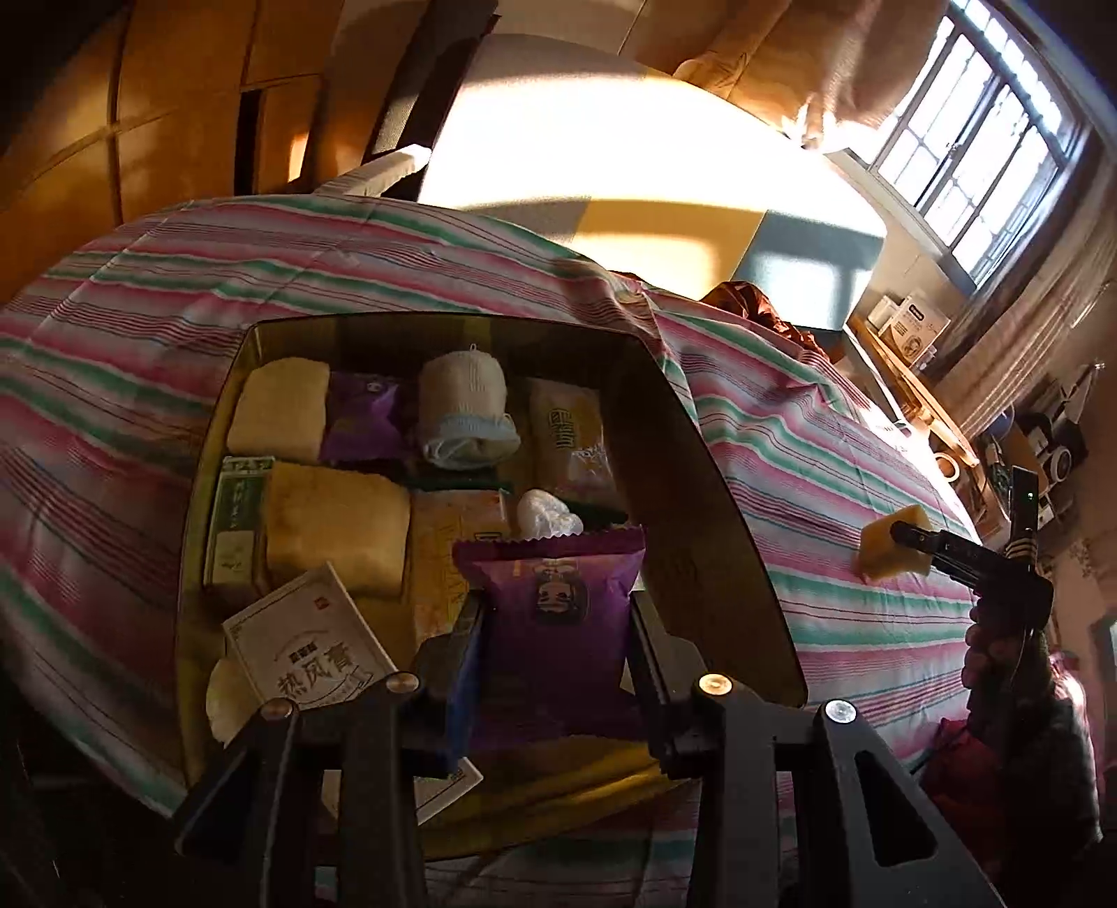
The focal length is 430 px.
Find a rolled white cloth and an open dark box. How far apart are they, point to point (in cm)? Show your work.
Rolled white cloth: pixel (465, 408), depth ≈ 22.8 cm
Open dark box: pixel (699, 503), depth ≈ 26.1 cm
Gap across the image ≈ 14.9 cm
Depth gap = 26.1 - 22.8 = 3.3 cm
Distance = sqrt(gap across the image^2 + depth gap^2) = sqrt(14.9^2 + 3.3^2) = 15.3 cm
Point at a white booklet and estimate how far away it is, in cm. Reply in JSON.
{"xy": [311, 647], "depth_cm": 12.3}
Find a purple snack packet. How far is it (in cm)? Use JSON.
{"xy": [556, 622], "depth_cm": 10.6}
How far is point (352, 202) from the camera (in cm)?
38.1
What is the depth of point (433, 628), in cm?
17.0
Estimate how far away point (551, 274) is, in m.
0.433
